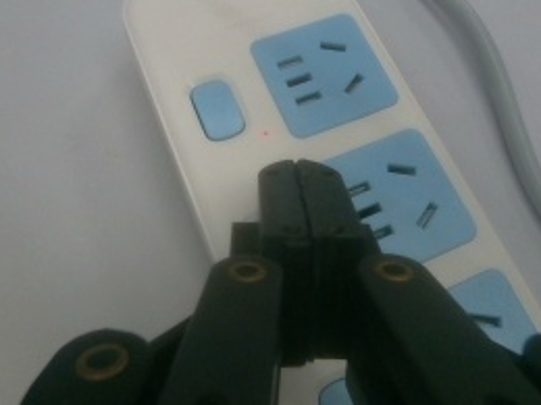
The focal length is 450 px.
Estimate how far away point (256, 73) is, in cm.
13.0
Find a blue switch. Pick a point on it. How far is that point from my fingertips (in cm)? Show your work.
Where the fingertips would meet: pixel (291, 194), depth ≈ 11.2 cm
Blue switch: pixel (215, 100), depth ≈ 12.6 cm
Ahead = object depth - fingertip depth = 12.6 - 11.2 = 1.4 cm
Right of the fingertips ≈ -2.0 cm
Down from the fingertips ≈ -2.5 cm
Total distance = √(ahead² + right² + down²) = √(1.4² + (-2.0)² + (-2.5)²) = 3.5 cm
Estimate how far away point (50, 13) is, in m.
0.168
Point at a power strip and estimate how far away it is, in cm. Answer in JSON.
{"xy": [275, 84], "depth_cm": 12.9}
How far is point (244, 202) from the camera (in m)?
0.117
